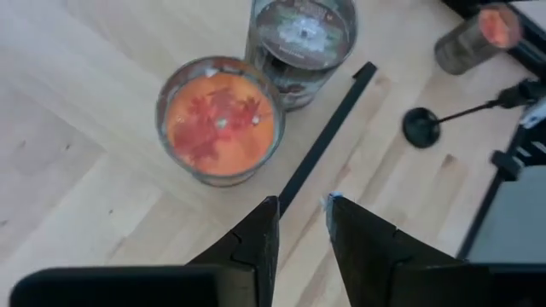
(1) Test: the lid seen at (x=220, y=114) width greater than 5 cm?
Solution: yep
